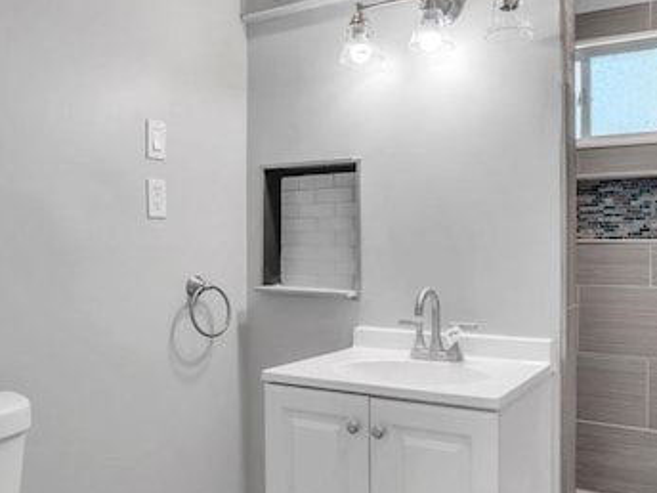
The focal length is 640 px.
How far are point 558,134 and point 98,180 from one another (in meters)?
1.33

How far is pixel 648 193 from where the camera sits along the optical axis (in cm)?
284

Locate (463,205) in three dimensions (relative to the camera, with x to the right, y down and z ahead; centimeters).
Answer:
(43, -13, 201)

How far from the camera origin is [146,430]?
2021 millimetres

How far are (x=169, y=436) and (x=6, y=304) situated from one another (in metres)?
0.70

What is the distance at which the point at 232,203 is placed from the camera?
2370 mm

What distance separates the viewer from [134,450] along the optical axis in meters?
1.98

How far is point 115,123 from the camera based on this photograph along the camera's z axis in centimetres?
195

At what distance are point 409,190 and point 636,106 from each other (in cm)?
148

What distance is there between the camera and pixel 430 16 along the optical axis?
1952 millimetres

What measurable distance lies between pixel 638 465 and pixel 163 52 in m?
2.62

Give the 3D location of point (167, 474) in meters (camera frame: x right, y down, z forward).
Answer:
(-0.52, 0.73, 2.08)

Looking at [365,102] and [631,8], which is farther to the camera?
[631,8]

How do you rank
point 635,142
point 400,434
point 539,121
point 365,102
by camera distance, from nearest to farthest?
point 400,434 < point 539,121 < point 365,102 < point 635,142

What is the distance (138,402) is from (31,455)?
357 millimetres

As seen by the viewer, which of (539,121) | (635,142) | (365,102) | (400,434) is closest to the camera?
(400,434)

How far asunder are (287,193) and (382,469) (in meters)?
1.17

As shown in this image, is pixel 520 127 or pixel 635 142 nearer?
pixel 520 127

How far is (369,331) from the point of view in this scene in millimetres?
2185

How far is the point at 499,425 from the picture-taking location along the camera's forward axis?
1465 mm

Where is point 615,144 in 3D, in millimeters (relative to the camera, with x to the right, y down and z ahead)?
(1329, -471, 2913)

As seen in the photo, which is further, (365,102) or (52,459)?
(365,102)

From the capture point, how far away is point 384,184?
2.17 metres
